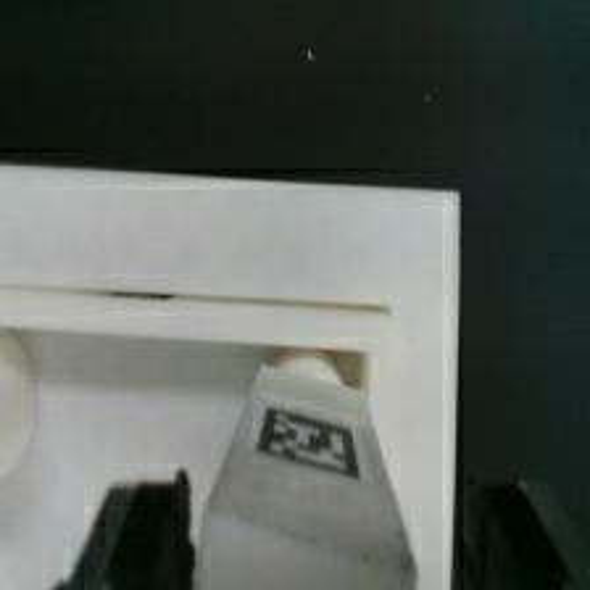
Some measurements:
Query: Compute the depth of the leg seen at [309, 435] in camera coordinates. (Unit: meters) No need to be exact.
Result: Somewhere near 0.09 meters.
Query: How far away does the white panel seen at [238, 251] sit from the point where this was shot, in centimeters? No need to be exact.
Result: Looks like 12 centimeters.
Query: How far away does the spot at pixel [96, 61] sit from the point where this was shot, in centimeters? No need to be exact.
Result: Roughly 15 centimeters.
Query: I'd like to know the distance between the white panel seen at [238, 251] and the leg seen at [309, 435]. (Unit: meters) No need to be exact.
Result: Best guess: 0.05 meters.
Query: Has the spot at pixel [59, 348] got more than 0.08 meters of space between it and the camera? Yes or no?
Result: Yes.
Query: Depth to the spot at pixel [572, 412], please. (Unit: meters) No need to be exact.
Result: About 0.16 meters.
